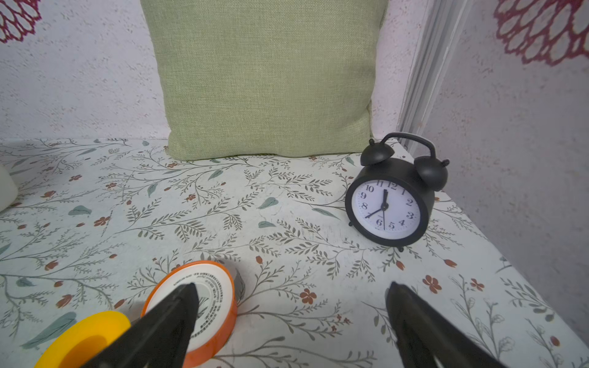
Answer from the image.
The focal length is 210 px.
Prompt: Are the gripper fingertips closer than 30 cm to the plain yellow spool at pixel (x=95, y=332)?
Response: yes

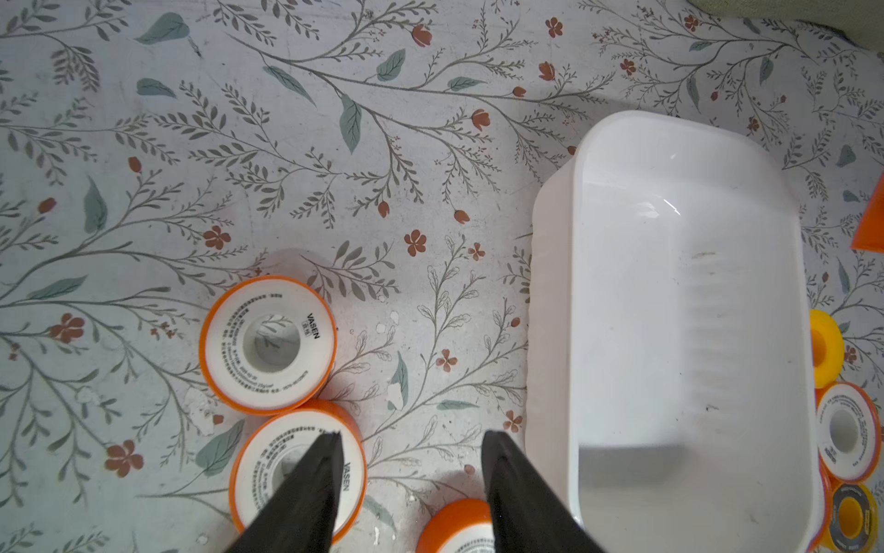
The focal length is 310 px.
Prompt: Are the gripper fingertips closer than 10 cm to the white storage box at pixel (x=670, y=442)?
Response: no

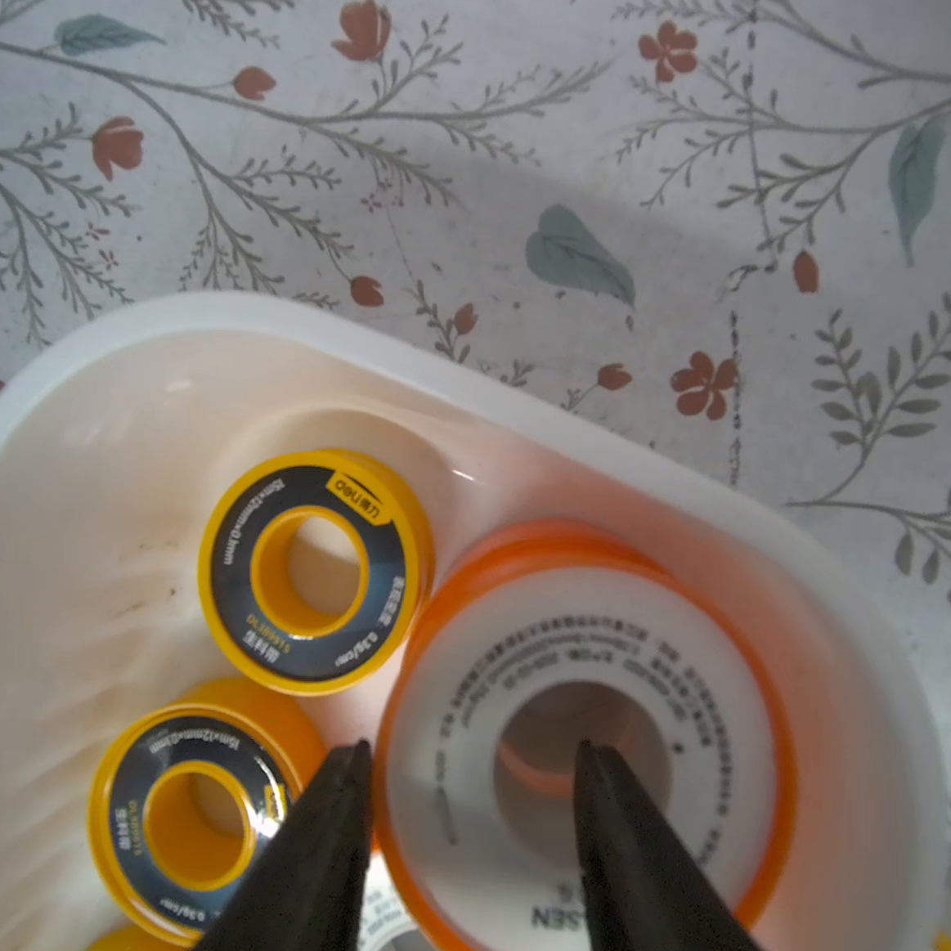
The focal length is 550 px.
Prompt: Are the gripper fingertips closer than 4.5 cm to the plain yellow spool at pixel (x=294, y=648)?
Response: no

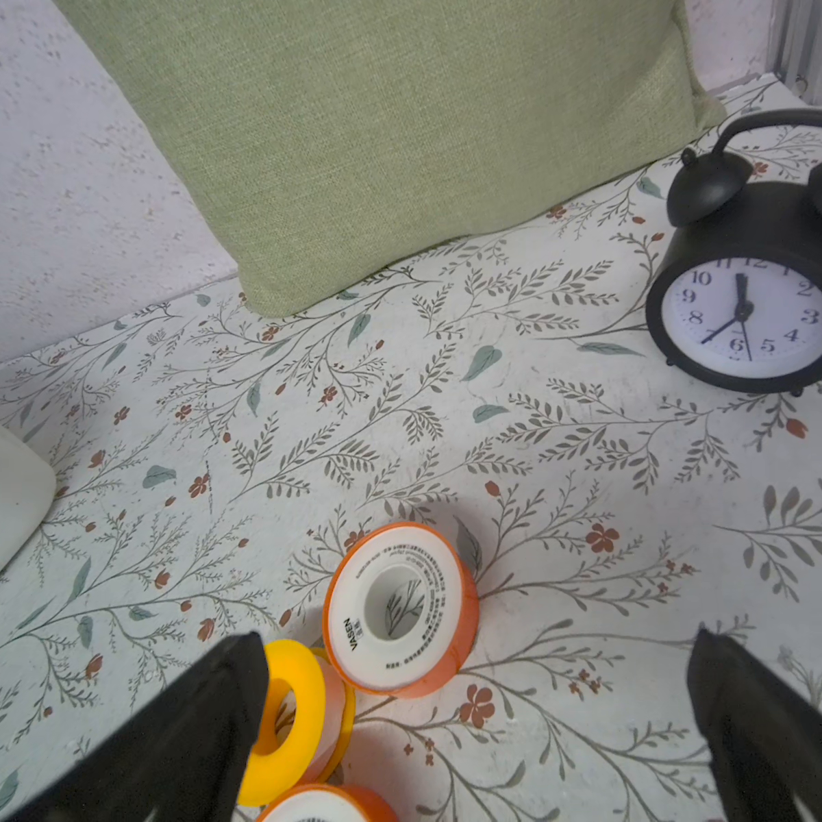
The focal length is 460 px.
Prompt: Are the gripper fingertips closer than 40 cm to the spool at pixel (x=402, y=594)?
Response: yes

